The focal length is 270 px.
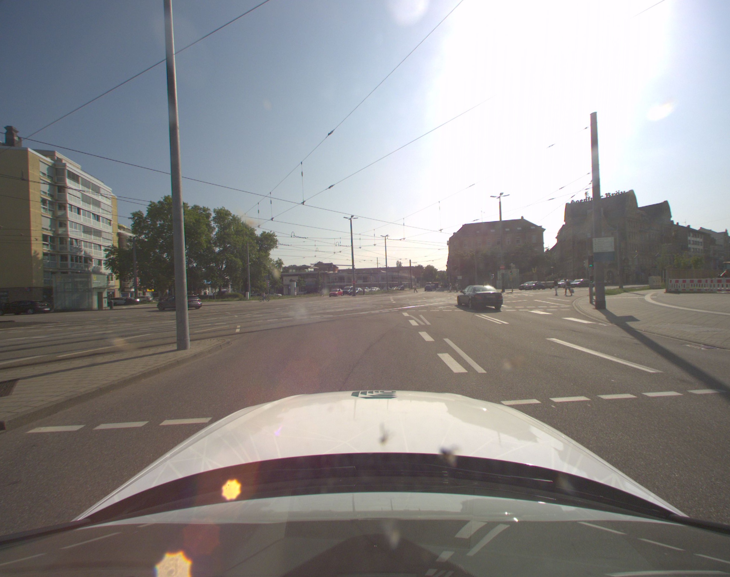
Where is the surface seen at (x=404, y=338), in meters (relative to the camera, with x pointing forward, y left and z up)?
(8.18, -1.04, -1.51)

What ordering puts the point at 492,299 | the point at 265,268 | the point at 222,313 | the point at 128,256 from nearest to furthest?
the point at 492,299, the point at 222,313, the point at 128,256, the point at 265,268

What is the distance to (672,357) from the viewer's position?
18.3 feet

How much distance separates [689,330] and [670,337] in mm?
1251

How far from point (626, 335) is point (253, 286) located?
72236mm

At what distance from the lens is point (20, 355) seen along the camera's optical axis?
737cm

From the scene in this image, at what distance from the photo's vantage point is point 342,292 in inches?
2136

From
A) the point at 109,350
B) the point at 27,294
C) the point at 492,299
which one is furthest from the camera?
the point at 27,294

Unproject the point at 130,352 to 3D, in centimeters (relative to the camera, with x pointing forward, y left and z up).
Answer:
(642, 564, -153)

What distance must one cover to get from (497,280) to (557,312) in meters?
70.6

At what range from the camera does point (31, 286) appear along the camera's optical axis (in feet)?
127

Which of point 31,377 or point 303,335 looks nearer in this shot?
point 31,377

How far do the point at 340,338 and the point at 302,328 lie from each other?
105 inches

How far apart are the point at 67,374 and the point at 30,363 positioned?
284 centimetres

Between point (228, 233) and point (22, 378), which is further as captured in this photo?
point (228, 233)

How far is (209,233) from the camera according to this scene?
170 feet

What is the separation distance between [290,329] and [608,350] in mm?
9188

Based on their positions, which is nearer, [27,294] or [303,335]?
[303,335]

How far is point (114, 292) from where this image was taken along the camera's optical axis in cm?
5679

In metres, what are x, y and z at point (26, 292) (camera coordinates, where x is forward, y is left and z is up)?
(38.67, 48.60, -0.74)

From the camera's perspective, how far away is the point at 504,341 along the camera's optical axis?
7413 millimetres

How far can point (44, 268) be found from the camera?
40.8m

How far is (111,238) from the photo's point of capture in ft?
186
